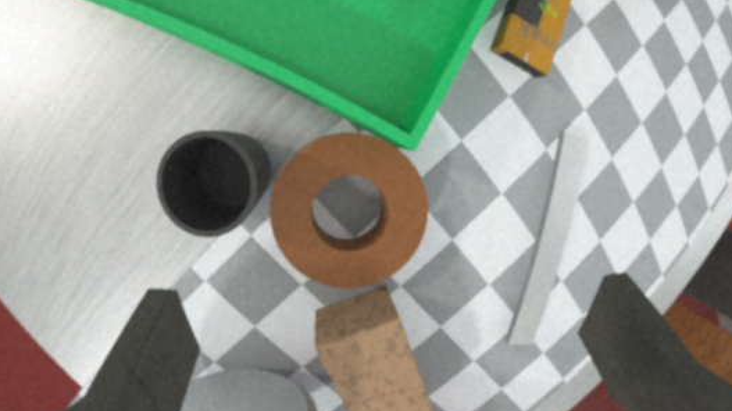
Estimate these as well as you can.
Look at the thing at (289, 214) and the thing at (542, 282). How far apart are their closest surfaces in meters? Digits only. 0.069
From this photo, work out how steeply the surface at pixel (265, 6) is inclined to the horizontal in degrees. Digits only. 0
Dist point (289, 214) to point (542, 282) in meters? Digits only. 0.138
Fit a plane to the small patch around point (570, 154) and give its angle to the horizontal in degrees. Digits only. 0
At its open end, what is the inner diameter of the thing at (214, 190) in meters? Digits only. 0.032
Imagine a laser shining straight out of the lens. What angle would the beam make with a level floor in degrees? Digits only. 77
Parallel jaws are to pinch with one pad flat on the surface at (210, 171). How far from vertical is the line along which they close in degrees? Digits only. 0
